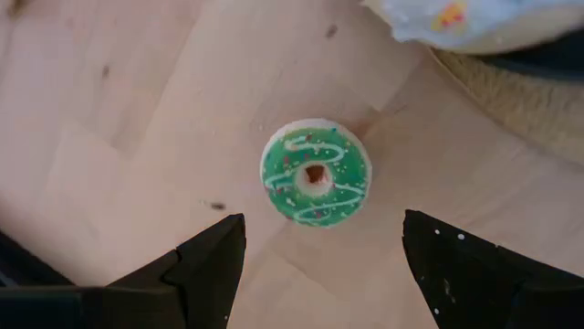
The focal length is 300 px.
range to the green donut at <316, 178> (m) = 0.132
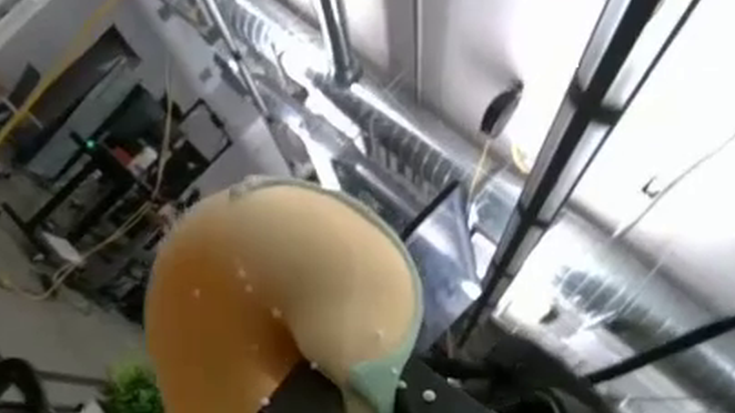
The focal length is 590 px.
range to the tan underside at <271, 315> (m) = 0.097
